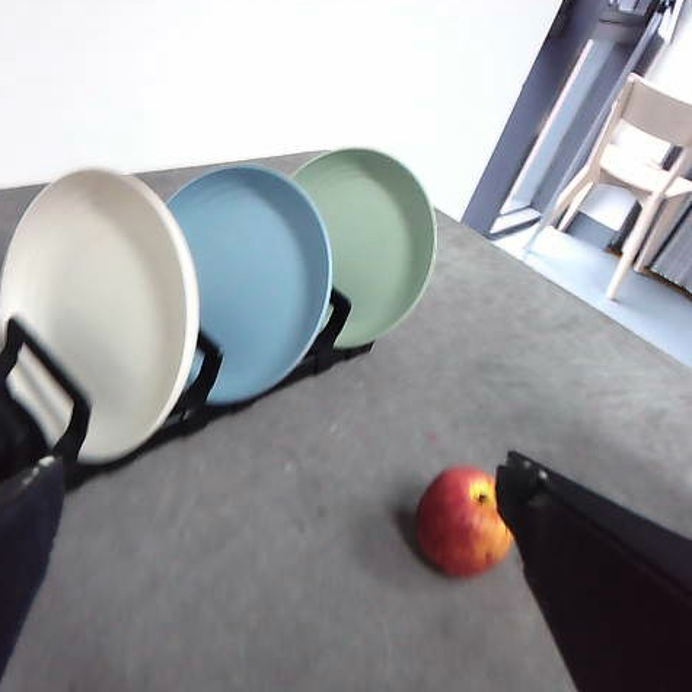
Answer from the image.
If the image were flipped top to bottom before planning, on which side, right or left, would the apple appear? right
Panning which way, right or left, would bring the apple through the centre of the view before it exits? right
Suppose a camera move to centre the rack at (2, 430) is too large. Which side of centre will the rack at (2, 430) end up on, left or right? right
